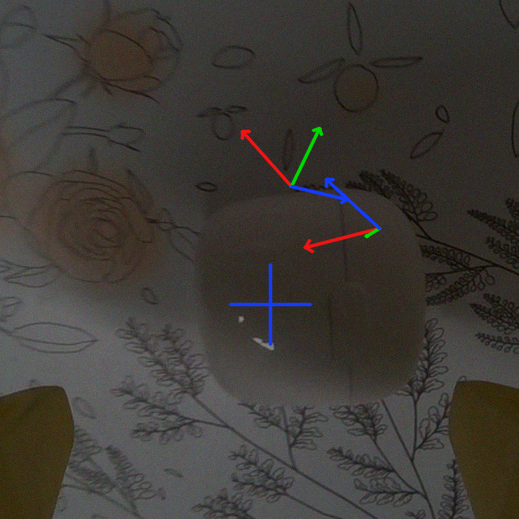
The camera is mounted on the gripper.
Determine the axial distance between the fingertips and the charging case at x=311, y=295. About 0.6cm.
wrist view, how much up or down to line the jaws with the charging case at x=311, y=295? 2.2cm up.
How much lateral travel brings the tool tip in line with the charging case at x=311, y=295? 0.9cm to the right.
